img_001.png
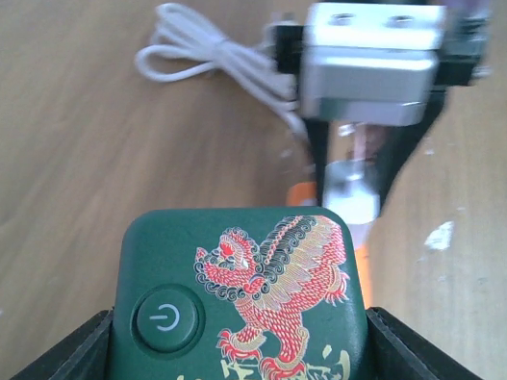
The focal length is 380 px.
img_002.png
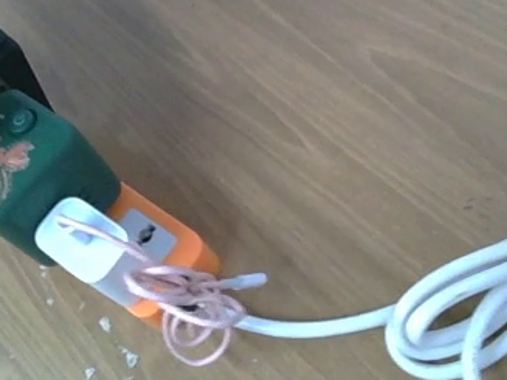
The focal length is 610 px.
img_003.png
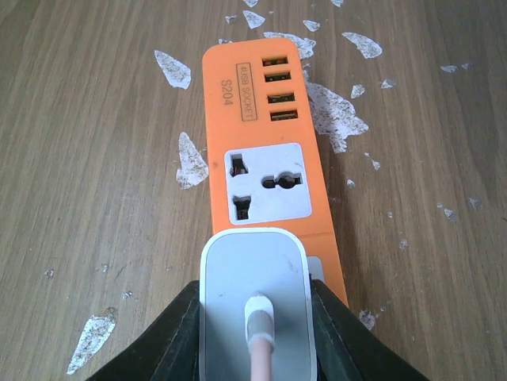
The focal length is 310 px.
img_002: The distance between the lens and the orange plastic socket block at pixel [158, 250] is 28.9 centimetres.
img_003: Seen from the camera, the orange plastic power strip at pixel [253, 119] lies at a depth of 14.0 centimetres.
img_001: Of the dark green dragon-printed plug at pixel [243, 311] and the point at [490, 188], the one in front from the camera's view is the dark green dragon-printed plug at pixel [243, 311].
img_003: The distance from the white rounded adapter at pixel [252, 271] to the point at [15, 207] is 15.5 centimetres.
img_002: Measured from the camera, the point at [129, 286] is 26.2 centimetres away.
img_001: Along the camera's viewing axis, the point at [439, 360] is 7.0 centimetres out.
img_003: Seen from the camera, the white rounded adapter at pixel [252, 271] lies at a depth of 7.7 centimetres.
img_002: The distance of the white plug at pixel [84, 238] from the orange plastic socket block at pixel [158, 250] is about 4.1 centimetres.
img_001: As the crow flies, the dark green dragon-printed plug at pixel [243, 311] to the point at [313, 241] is 2.3 centimetres.
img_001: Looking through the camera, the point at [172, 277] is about 8.2 centimetres away.
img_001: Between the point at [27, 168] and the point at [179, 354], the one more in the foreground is the point at [179, 354].
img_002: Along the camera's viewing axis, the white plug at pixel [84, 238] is 25.9 centimetres out.
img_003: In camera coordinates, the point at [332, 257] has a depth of 11.9 centimetres.
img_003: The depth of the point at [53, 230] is 16.0 centimetres.
